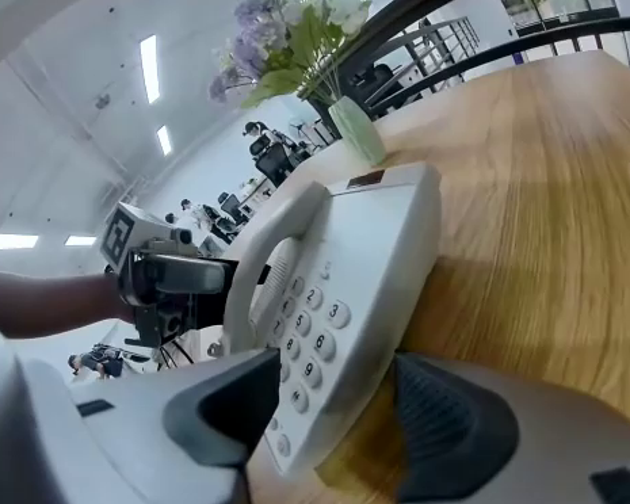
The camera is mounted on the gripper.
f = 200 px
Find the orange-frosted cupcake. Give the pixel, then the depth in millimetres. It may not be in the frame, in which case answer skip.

skip

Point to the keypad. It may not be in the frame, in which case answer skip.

<309, 343>

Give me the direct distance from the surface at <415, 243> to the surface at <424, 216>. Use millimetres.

Roughly 16 mm in a straight line.

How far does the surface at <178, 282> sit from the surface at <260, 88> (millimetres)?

approx 275 mm

